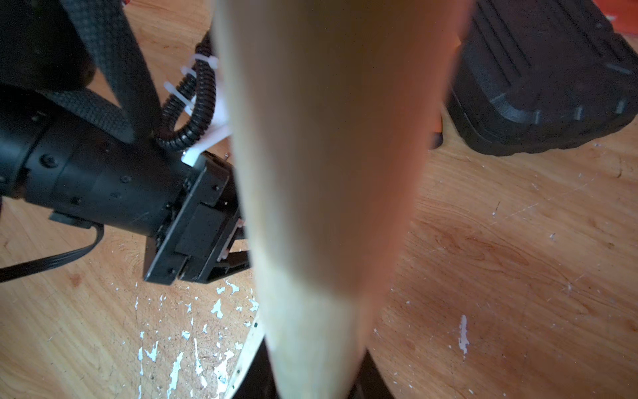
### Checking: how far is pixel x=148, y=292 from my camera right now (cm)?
24.8 cm

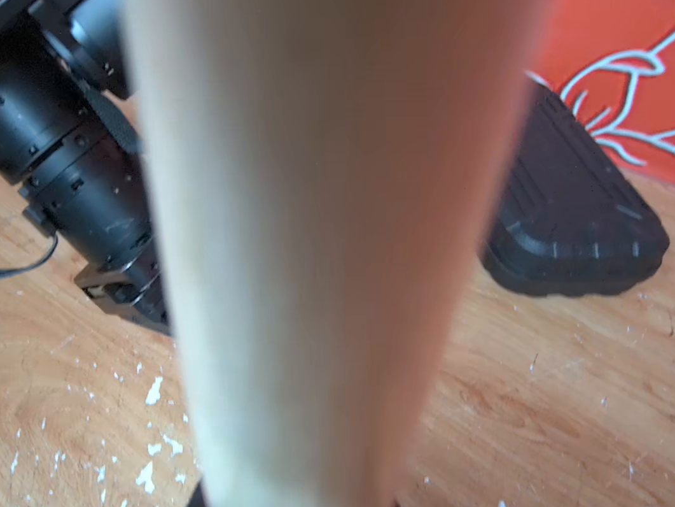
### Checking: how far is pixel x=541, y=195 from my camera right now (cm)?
39.8 cm

